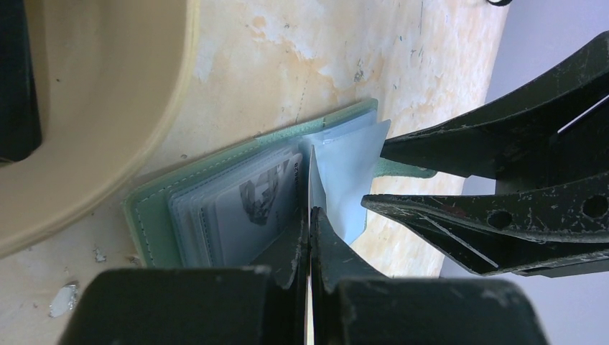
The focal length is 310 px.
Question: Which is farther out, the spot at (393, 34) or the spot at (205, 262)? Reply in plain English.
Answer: Looks like the spot at (393, 34).

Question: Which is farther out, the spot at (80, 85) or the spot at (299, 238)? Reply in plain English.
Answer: Looks like the spot at (299, 238).

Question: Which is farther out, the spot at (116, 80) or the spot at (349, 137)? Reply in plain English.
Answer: Looks like the spot at (349, 137).

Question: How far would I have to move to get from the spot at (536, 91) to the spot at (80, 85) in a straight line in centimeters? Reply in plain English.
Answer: approx 17.1 cm

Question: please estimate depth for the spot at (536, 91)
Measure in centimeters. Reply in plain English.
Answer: Maybe 13.8 cm.

